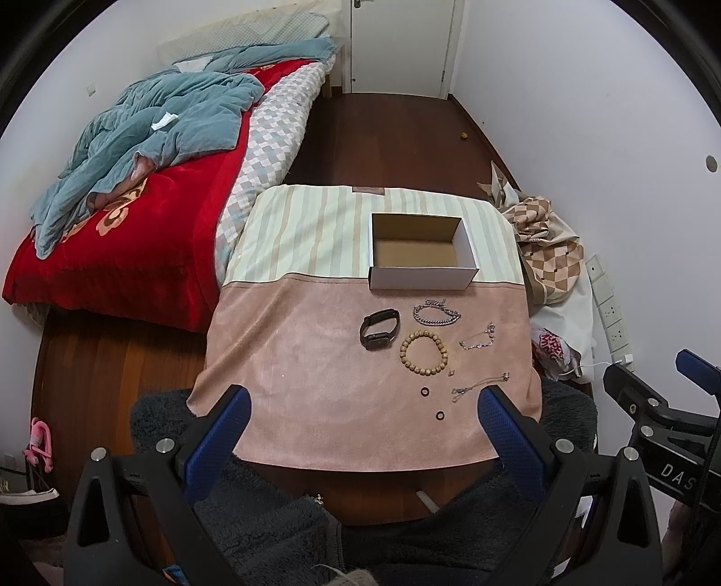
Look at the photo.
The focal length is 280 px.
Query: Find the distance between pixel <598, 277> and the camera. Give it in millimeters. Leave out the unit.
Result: 721
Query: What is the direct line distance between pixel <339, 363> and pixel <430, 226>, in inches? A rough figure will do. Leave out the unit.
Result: 12
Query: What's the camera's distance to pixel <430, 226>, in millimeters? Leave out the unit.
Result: 499
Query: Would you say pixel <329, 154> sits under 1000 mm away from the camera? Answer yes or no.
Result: No.
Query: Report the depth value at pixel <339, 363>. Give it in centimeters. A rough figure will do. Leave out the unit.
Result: 42
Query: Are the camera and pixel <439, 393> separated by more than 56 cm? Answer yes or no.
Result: No.
